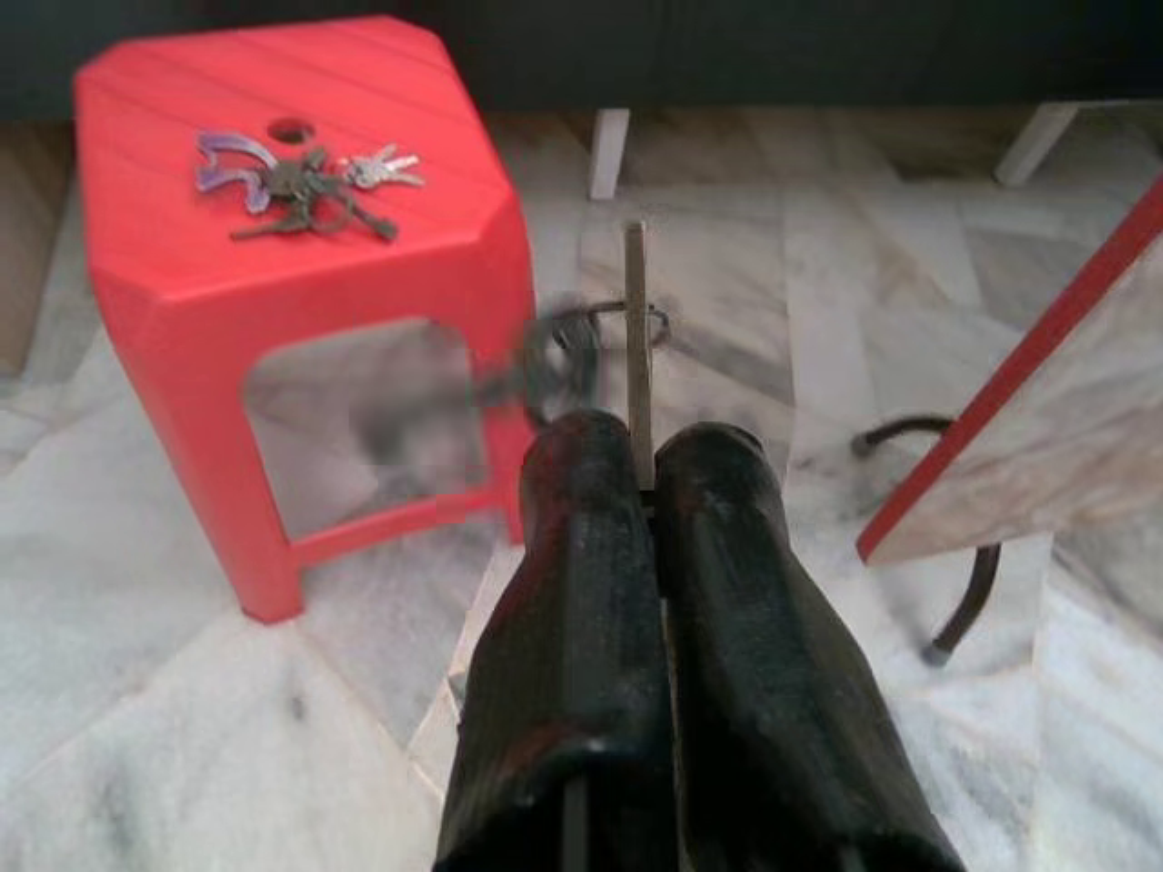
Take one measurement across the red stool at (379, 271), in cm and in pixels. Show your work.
Real size ≈ 27.0 cm
Edge pixels: (122, 360), (522, 222)
Size in pixels = √((522 - 122)² + (360 - 222)²) = 423 px
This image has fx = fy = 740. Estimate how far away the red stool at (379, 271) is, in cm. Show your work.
Depth = focal length · real size / size in pixels = 740 · 27.0 / 423 = 47.2 cm
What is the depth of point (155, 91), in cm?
53.5
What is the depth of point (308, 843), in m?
0.675
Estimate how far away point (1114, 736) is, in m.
0.802
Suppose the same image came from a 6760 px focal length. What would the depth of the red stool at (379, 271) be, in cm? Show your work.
Depth = focal length · real size / size in pixels = 6760 · 27.0 / 423 = 431.5 cm
